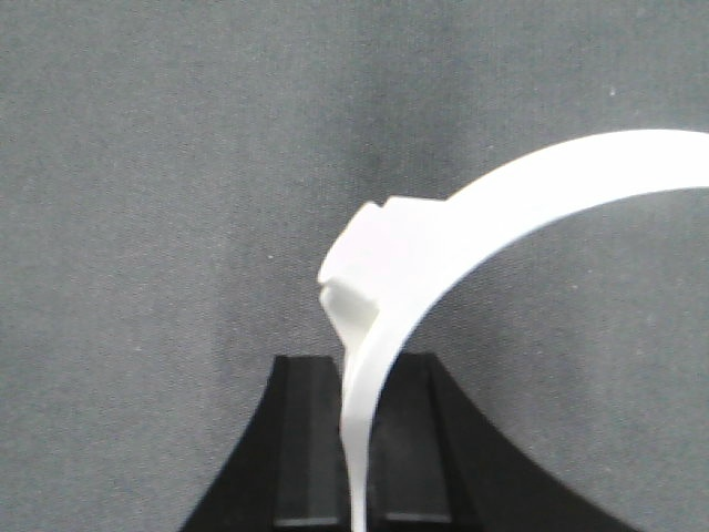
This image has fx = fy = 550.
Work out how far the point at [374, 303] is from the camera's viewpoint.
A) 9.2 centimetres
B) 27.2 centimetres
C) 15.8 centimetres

A

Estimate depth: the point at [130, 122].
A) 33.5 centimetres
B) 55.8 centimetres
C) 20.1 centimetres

A

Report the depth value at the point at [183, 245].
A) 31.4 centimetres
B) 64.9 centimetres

A

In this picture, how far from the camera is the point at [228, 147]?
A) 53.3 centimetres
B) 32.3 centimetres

B

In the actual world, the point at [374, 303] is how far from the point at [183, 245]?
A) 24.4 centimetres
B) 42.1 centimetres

A

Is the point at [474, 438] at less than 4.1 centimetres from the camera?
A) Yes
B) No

B

